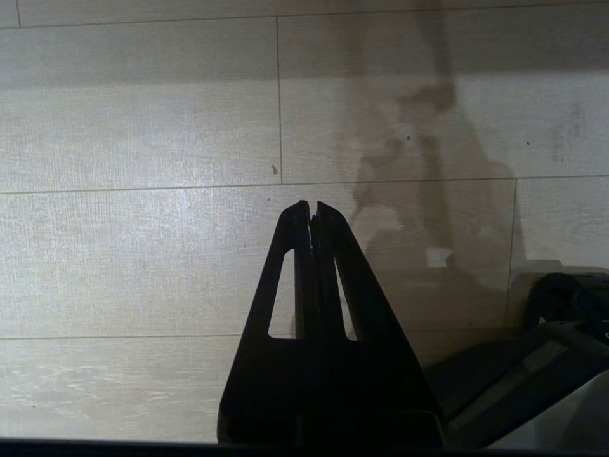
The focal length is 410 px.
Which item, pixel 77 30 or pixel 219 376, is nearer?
pixel 77 30

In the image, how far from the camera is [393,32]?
0.483m

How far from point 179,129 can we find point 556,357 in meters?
0.439

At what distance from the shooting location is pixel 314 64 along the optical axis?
0.485m

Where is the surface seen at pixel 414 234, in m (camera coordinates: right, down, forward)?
(0.137, 0.007, 0.526)

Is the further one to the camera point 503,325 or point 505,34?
point 503,325

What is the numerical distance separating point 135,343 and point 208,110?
319mm

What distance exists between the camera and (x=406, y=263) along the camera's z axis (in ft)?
1.747

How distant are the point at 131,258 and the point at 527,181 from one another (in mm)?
502

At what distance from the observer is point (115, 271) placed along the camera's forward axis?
516 millimetres

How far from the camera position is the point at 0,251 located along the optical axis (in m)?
0.504

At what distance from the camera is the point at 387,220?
52.2 centimetres

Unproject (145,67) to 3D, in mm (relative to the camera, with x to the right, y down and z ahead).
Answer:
(-188, -191, 476)

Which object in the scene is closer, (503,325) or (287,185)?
(287,185)

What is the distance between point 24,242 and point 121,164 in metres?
0.167

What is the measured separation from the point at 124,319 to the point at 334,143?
0.354 meters

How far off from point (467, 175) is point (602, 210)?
0.572 ft

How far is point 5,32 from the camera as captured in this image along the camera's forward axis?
1.510ft

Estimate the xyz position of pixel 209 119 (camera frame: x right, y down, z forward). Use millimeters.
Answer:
(-114, -131, 490)

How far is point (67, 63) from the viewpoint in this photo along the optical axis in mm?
470

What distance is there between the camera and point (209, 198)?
506 mm
